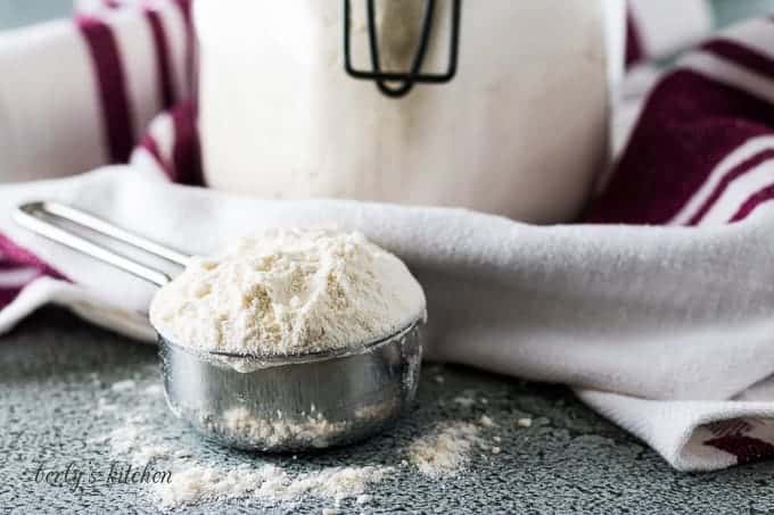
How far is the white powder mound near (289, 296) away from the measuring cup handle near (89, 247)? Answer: The direct distance between the white powder mound near (289, 296) and the measuring cup handle near (89, 247) works out to 4.0 inches.
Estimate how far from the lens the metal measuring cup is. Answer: Judging by eye, the metal measuring cup is 18.4 inches from the camera.
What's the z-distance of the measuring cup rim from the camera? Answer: The distance from the camera to the measuring cup rim comes out to 18.2 inches.
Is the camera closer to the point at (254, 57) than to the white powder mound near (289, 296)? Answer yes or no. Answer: No.
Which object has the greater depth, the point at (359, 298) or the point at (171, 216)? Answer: In this photo, of the point at (359, 298) and the point at (171, 216), the more distant one is the point at (171, 216).
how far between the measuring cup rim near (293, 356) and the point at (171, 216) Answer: The segment joining the measuring cup rim near (293, 356) and the point at (171, 216) has a length of 4.8 inches.
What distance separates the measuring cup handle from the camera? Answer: The measuring cup handle sits 21.4 inches from the camera.
